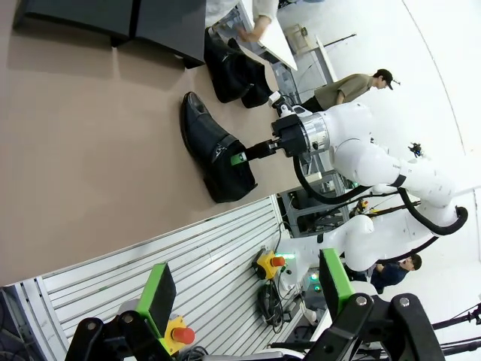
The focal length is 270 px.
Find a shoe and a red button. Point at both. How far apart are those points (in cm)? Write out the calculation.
Shoe: pixel (211, 146), depth ≈ 57.5 cm
Red button: pixel (183, 335), depth ≈ 50.7 cm
Gap in the image plane ≈ 40.2 cm
Depth gap = 57.5 - 50.7 = 6.8 cm
Total distance = sqrt(gap in the image plane^2 + depth gap^2) = sqrt(40.2^2 + 6.8^2) = 40.8 cm
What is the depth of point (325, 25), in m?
3.905
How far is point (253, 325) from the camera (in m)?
0.858
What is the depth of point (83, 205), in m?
0.361
